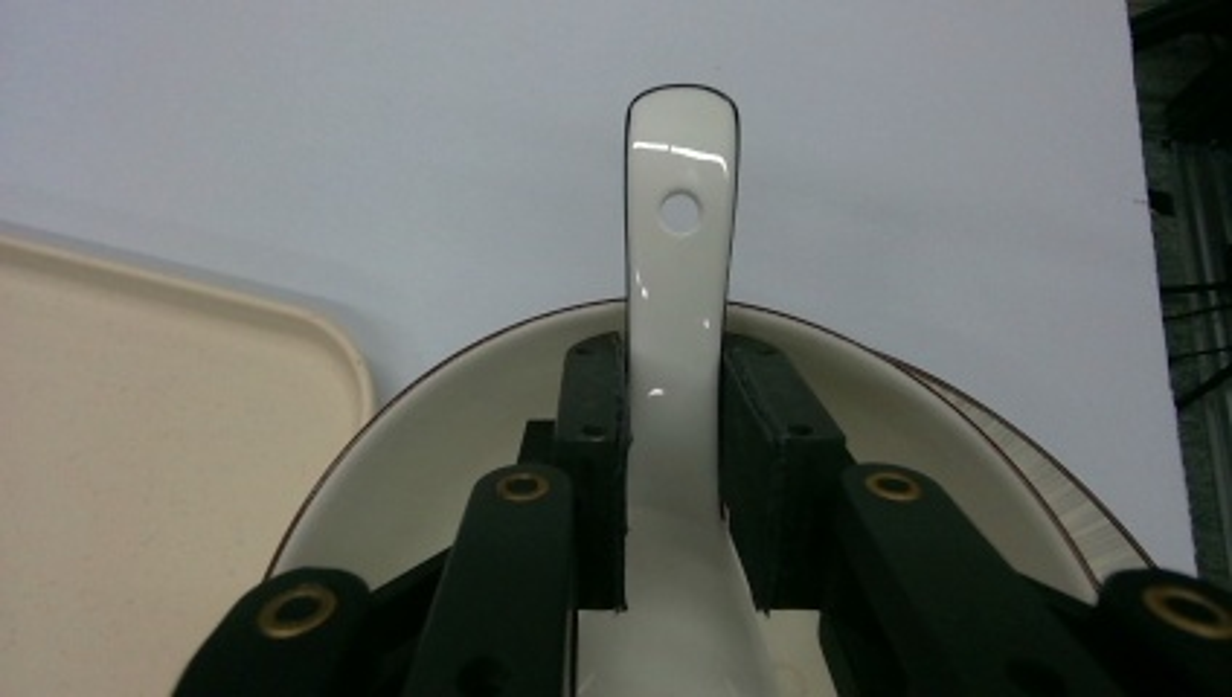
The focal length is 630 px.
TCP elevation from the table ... 54mm
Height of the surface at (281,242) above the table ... 0mm
